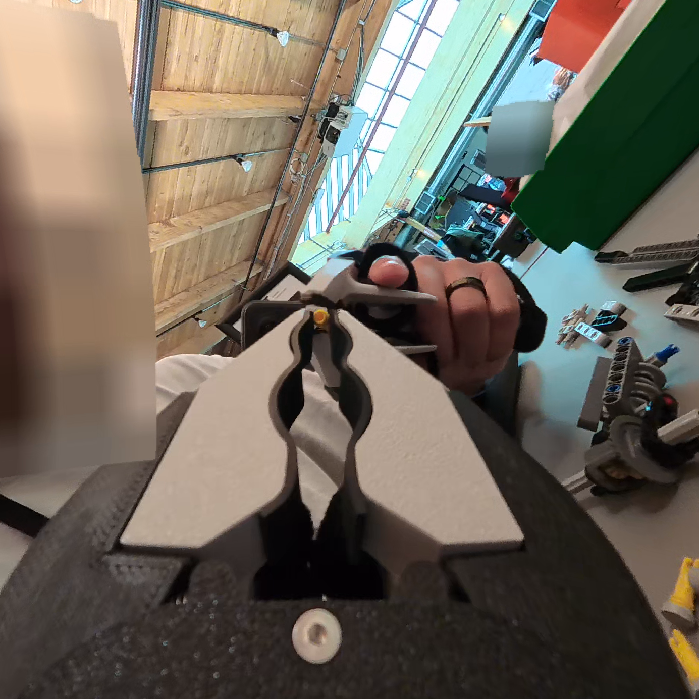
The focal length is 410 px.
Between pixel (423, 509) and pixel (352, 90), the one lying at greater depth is pixel (352, 90).
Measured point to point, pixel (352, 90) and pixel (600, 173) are 210 inches apart.
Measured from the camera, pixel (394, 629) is 2 inches away.
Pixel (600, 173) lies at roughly 16 inches from the camera.
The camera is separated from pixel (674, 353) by 8 inches.
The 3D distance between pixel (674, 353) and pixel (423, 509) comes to 8 inches.
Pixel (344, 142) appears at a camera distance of 195 inches.
